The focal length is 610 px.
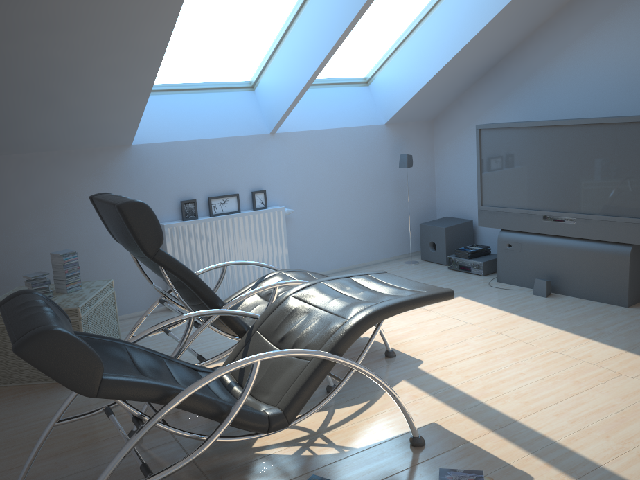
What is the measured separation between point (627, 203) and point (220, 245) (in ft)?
11.1

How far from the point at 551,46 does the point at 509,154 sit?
3.42ft

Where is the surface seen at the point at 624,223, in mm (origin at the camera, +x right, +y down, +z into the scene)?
(2316, -127, 4710)

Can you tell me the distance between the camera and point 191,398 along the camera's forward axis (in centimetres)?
240

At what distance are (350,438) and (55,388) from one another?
6.79ft

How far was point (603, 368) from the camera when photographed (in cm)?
372

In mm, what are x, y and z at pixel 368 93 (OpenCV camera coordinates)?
(524, -1599, 6682)

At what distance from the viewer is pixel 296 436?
10.4 ft

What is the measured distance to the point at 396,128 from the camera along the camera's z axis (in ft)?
21.9

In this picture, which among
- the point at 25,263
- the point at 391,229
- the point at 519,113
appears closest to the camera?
the point at 25,263

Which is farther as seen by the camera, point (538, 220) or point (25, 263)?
point (538, 220)

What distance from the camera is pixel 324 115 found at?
6.29 meters

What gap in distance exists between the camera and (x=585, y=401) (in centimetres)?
332

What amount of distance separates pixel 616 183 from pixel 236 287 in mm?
3340

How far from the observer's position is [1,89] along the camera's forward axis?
3943 mm

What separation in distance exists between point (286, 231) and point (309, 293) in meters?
2.76

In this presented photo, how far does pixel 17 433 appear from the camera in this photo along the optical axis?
3.40 meters

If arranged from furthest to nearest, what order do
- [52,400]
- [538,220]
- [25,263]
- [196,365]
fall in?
[538,220]
[25,263]
[52,400]
[196,365]

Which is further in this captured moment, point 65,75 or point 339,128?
point 339,128

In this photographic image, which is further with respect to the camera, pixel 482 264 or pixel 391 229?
pixel 391 229

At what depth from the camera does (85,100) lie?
4.37 m

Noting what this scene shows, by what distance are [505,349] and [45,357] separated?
9.82ft

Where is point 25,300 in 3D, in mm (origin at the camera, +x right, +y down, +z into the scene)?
(-1198, 245, 2486)
